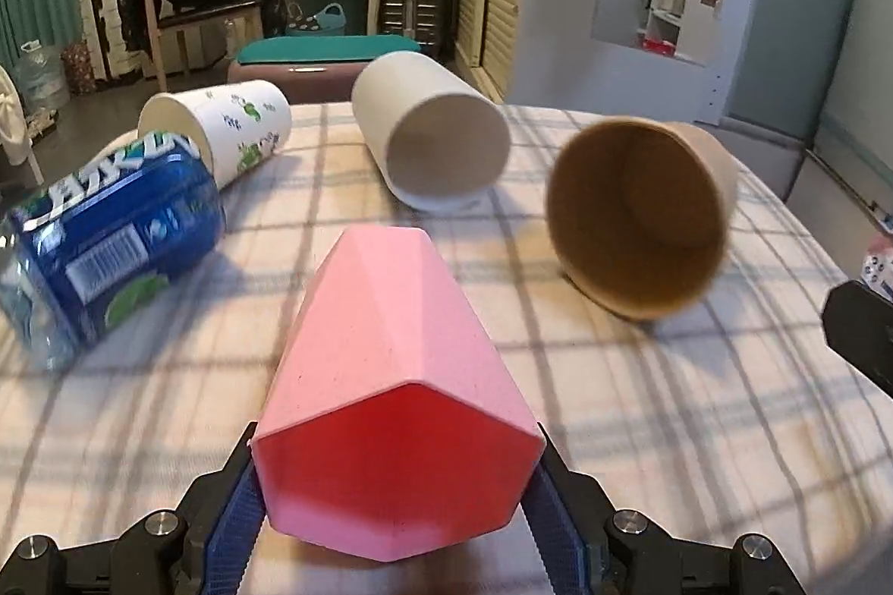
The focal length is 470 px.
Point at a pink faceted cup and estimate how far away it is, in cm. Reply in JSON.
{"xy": [397, 401], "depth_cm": 8.9}
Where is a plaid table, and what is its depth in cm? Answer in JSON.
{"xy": [677, 401], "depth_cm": 16.4}
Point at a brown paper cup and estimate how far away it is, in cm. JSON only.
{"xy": [639, 218], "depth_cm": 23.6}
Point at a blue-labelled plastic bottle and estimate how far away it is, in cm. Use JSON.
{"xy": [108, 249], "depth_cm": 15.8}
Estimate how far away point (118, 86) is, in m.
2.130
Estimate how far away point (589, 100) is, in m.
1.111
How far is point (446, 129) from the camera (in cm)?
22.4
